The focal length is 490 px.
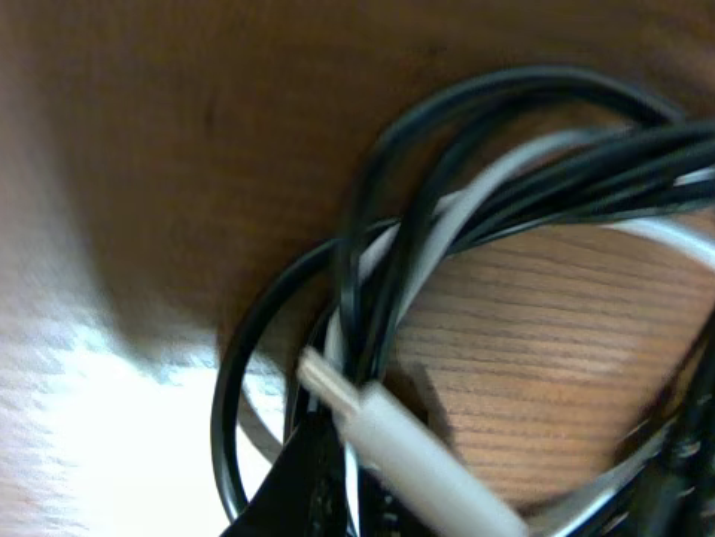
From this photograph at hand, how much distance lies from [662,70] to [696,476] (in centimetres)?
9.9

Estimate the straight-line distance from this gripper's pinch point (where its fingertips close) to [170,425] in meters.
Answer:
0.036

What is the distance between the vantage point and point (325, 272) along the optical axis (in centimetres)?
8.9

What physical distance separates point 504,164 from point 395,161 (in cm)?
2.0

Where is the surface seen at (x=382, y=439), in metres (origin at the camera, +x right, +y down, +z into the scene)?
(0.004, 0.030, 0.085)

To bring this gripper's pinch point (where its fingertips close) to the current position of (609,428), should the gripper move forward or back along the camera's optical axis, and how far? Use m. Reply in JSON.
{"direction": "forward", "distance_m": 0.028}

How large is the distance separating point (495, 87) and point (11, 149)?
0.077 m

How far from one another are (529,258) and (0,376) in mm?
102

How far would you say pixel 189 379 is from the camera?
0.094 metres

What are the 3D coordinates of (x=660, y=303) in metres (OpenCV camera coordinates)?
(0.069, 0.008, 0.109)

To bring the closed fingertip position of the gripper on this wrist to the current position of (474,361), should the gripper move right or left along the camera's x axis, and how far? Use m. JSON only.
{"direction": "right", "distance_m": 0.027}

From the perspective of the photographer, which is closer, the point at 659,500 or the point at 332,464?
the point at 332,464

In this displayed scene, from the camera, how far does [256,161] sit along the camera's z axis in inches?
3.13

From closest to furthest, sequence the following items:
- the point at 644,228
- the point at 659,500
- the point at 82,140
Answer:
the point at 82,140, the point at 644,228, the point at 659,500

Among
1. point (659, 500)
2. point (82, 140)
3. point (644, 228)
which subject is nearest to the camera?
point (82, 140)

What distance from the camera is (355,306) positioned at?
3.46 inches

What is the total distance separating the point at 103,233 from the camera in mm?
79

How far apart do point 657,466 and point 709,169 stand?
0.077 meters

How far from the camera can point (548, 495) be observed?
0.130 metres

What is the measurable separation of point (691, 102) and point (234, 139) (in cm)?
8.4

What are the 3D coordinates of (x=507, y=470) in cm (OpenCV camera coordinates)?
(3.8, 5.1, 12.2)

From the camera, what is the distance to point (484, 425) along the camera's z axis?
4.50 inches

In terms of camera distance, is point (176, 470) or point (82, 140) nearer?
point (82, 140)

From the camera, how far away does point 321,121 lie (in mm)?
79

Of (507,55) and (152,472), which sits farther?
(152,472)

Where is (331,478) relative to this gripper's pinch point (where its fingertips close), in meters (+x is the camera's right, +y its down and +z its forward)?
(-0.003, 0.000, -0.016)

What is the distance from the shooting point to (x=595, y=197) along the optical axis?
3.50 inches
